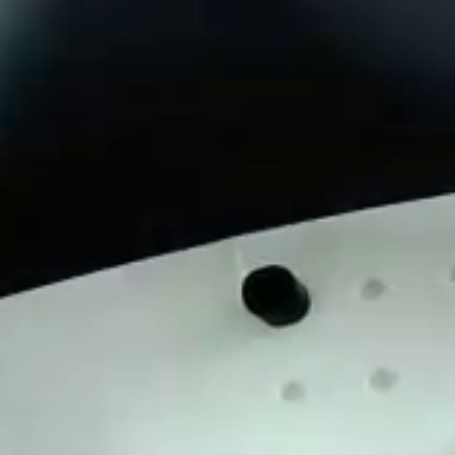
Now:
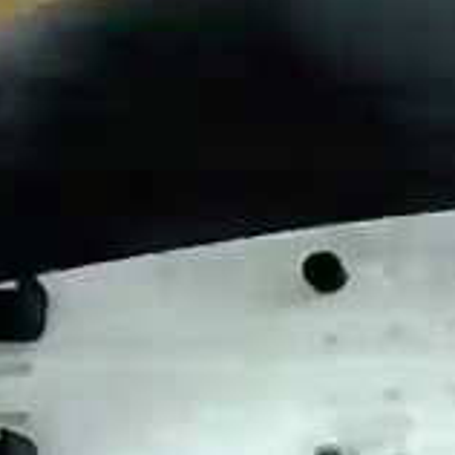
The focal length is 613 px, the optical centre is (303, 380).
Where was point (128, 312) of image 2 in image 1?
[35, 359]
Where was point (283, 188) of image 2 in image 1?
[228, 180]
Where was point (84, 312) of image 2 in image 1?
out of view
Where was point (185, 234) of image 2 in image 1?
[106, 251]
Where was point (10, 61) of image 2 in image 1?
out of view
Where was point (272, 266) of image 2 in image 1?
[212, 288]
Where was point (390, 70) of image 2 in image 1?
[365, 18]
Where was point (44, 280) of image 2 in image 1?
out of view
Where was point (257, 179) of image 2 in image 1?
[195, 171]
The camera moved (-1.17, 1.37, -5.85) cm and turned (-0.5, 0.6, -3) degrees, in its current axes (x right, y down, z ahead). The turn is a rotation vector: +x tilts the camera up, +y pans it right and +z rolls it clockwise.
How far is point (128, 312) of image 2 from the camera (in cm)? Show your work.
In image 1: (35, 359)
Lens distortion: too large to triangulate
Estimated depth ≈ 21.6 cm
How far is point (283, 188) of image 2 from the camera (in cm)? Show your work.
In image 1: (228, 180)
Lens distortion: too large to triangulate
Estimated depth ≈ 21.6 cm
